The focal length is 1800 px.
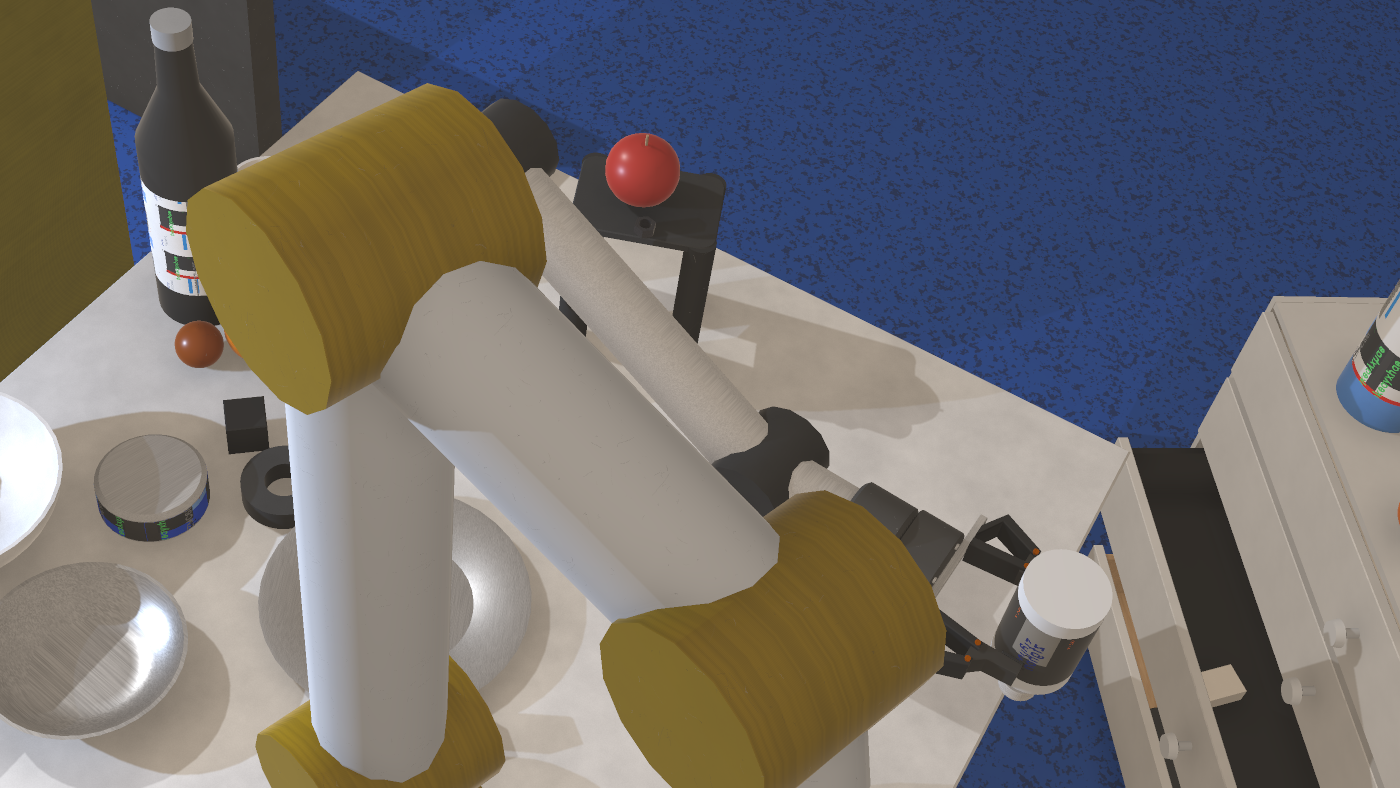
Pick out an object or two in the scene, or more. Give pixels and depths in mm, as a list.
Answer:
- ball [199,344]: 1484 mm
- bowl [87,649]: 1328 mm

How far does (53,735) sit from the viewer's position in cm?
125.1

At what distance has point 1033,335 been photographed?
256.1cm

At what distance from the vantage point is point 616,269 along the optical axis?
1.307 meters

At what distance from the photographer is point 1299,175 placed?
285.9 centimetres

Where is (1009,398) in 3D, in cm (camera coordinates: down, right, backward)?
(0.4, 27.7, -160.8)

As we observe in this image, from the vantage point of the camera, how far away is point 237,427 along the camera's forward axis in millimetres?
1438

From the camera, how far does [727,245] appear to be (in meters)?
2.597

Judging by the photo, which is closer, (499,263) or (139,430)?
(499,263)

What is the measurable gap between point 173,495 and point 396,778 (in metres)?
0.381

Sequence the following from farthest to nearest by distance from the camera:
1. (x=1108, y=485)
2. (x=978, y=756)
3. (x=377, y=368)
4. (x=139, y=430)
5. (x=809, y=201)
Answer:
1. (x=809, y=201)
2. (x=978, y=756)
3. (x=1108, y=485)
4. (x=139, y=430)
5. (x=377, y=368)

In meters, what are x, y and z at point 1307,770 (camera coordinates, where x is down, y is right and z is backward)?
(0.397, 0.640, -1.895)

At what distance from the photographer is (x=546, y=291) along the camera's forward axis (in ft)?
5.310

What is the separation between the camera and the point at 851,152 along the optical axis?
2.759 metres

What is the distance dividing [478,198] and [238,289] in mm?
114

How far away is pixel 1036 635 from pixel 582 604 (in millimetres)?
371

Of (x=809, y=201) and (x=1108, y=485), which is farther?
(x=809, y=201)

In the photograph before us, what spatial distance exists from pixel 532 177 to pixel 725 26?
168.2cm
